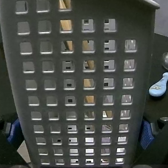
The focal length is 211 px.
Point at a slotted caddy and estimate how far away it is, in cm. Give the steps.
Location: (79, 61)
Endpoints: (5, 55), (152, 49)
Apparent span = √((152 − 5)² + (55 − 49)²) = 147 px
Actual span ≈ 6.6 cm
Distance from the camera = focal length × actual span / apparent span = 211 × 6.6 / 147 = 9.5 cm
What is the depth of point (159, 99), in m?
0.280
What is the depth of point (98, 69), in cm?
9.3
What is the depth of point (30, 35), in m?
0.088
